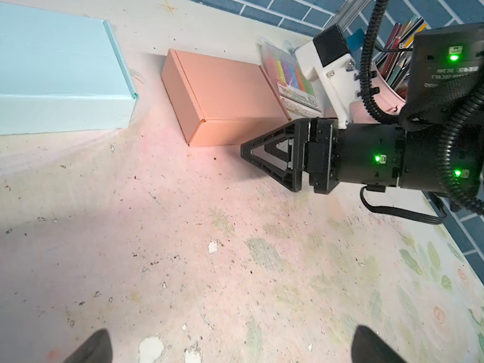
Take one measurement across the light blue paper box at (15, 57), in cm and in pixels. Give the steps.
Actual size ≈ 11.0 cm
Opposite edges: (12, 4), (20, 133)
Size in pixels = √((20 − 12)² + (133 − 4)²) = 129 px
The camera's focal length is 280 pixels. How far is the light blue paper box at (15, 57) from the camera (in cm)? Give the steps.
Depth = focal length × actual size / size in pixels = 280 × 11.0 / 129 = 23.9 cm
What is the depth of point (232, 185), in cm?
33.7
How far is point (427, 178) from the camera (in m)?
0.236
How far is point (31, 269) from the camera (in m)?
0.201
